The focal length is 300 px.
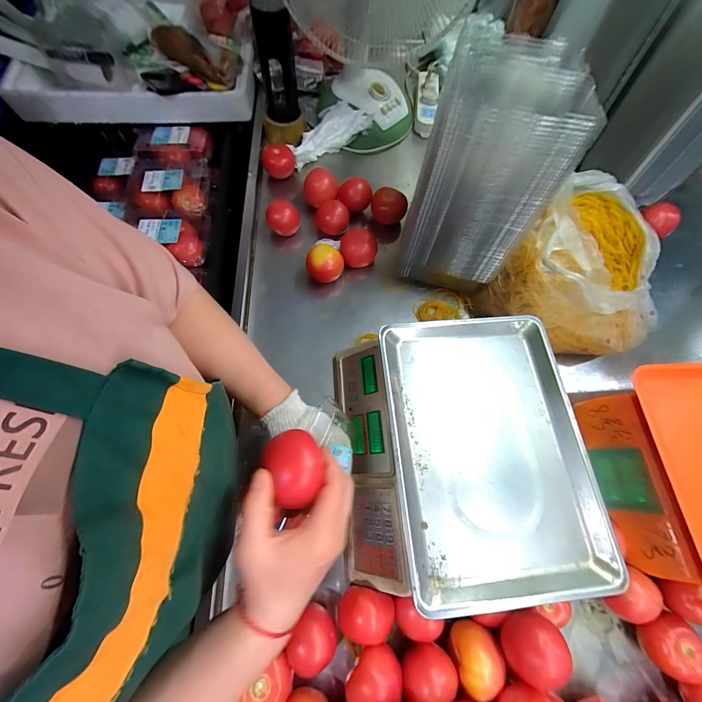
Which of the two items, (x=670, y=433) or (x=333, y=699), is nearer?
(x=333, y=699)

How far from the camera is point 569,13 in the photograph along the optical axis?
64.1cm

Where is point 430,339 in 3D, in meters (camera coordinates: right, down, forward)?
(0.115, -0.017, 0.430)

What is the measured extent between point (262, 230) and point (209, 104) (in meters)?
0.314

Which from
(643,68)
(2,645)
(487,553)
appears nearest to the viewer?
(2,645)

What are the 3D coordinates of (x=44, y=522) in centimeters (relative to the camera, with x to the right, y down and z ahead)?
(-15.8, 8.8, 15.3)

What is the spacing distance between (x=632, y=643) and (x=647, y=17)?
97.7 cm

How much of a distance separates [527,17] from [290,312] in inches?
36.43

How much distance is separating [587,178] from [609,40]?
278 mm

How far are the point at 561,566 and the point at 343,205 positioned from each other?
2.151 feet

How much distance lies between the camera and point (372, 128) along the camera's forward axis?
0.678 m

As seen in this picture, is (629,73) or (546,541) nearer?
(546,541)

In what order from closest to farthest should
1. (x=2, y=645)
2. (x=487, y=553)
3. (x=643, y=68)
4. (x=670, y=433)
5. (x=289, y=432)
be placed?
1. (x=2, y=645)
2. (x=289, y=432)
3. (x=487, y=553)
4. (x=670, y=433)
5. (x=643, y=68)

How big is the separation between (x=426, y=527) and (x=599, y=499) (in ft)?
0.714

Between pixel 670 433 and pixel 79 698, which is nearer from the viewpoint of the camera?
pixel 79 698

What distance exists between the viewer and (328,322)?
0.570 meters

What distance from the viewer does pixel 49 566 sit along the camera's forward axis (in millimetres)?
151

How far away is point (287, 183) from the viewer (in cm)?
65.2

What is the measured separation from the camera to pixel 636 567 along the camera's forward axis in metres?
0.397

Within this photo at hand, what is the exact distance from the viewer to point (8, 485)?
14.5 centimetres

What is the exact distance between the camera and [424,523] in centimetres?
35.2

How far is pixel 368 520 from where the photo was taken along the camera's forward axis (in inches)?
15.91

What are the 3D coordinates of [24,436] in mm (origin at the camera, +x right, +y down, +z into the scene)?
(-167, 44, 151)
